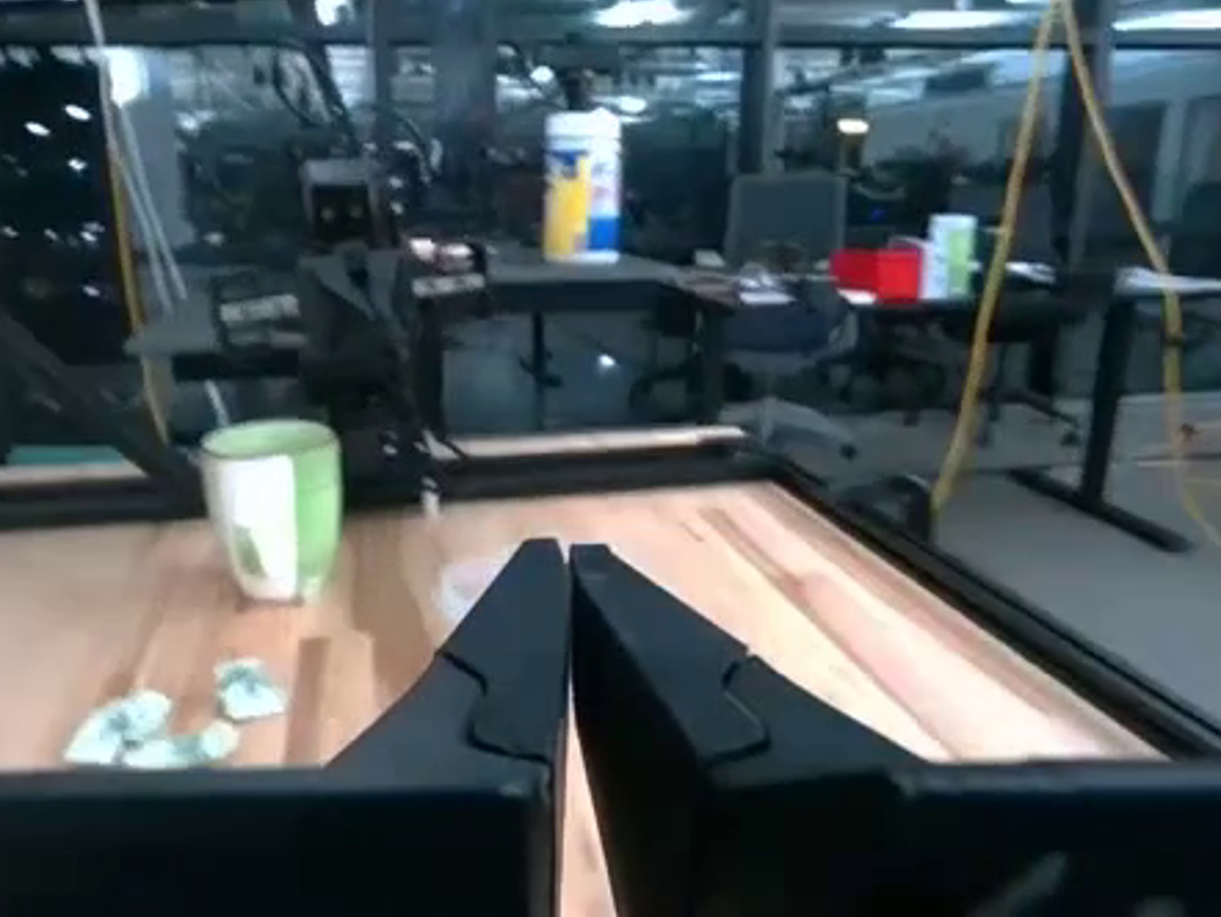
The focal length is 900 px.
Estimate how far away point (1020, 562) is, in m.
2.618
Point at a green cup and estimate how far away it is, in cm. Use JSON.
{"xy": [272, 509], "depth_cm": 55.7}
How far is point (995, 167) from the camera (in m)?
3.652
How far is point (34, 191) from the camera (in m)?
3.225
